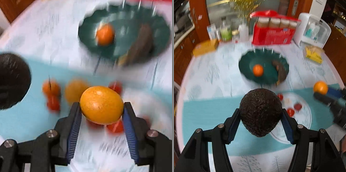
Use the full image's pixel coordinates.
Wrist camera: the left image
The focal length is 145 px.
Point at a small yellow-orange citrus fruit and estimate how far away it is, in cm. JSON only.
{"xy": [101, 105], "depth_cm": 10.3}
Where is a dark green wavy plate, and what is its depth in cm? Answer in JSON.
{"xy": [162, 33], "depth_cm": 33.2}
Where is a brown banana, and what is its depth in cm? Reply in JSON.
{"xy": [140, 44], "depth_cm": 27.9}
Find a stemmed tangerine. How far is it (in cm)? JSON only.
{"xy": [50, 88], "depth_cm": 27.4}
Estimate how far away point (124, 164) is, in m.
0.20
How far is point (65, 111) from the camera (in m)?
0.28
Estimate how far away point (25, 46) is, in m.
0.42
